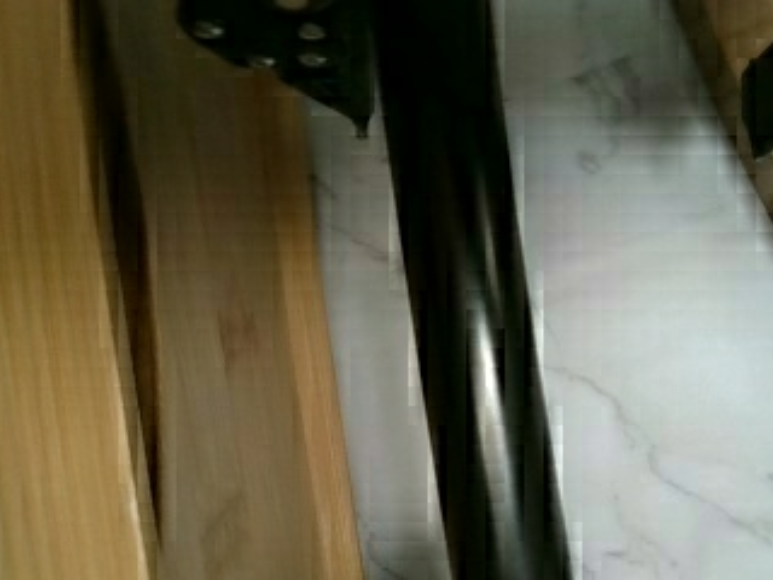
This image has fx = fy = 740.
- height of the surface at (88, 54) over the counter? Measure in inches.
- 4.9 inches
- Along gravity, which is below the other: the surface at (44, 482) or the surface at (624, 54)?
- the surface at (624, 54)
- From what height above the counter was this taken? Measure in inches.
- 8.5 inches
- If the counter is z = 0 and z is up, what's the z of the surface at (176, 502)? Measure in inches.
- 4.2 inches
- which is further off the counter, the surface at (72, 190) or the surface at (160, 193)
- the surface at (72, 190)
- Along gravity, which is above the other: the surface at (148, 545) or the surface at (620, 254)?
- the surface at (148, 545)
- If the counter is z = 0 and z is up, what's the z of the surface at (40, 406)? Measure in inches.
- 5.2 inches
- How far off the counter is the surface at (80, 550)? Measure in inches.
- 5.2 inches
